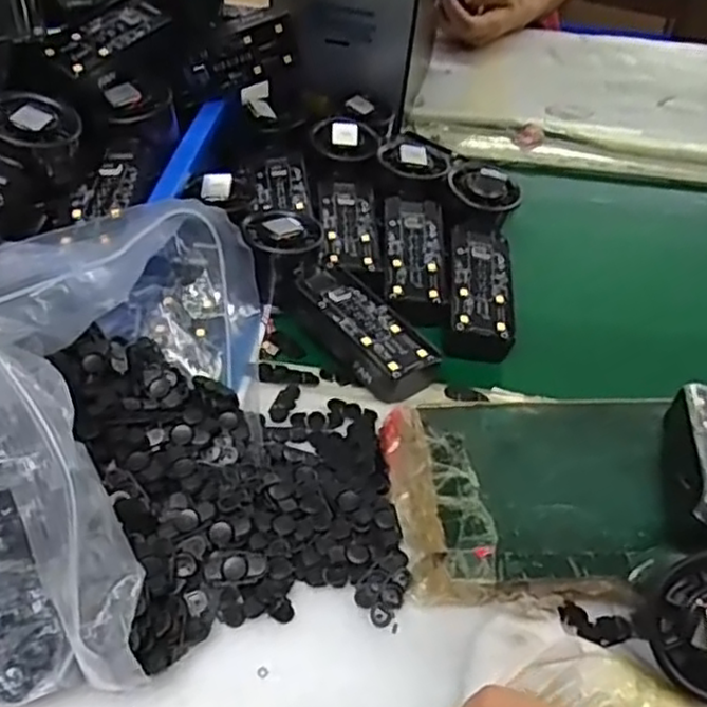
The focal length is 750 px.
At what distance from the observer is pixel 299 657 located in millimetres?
332

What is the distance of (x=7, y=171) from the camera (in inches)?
17.33

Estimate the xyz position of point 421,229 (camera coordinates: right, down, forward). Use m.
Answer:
(0.049, -0.091, 0.554)

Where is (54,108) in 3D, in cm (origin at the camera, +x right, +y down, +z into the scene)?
(-18.9, -15.5, 46.7)

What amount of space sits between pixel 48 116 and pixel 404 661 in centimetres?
37.6

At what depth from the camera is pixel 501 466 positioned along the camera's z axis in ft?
1.28

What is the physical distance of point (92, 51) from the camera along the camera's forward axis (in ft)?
1.67

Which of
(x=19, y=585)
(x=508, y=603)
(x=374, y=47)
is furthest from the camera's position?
(x=374, y=47)

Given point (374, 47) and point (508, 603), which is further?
point (374, 47)

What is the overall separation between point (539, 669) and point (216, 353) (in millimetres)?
247

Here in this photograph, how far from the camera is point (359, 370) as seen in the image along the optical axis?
45.5cm

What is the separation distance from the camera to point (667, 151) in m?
0.72

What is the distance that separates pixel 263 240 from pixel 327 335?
81mm

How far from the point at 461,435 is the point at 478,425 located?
0.041 ft

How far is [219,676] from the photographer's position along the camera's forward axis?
0.32m

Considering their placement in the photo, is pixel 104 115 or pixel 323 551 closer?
pixel 323 551

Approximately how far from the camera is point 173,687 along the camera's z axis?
317 mm

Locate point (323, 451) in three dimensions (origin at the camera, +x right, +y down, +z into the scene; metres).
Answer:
(-0.017, 0.055, 0.415)

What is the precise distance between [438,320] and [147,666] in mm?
293

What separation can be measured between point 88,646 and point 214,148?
0.45m

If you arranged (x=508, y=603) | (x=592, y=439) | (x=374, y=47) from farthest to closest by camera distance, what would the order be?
(x=374, y=47)
(x=592, y=439)
(x=508, y=603)

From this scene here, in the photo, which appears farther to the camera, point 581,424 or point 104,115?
point 104,115

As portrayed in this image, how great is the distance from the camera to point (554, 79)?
850mm
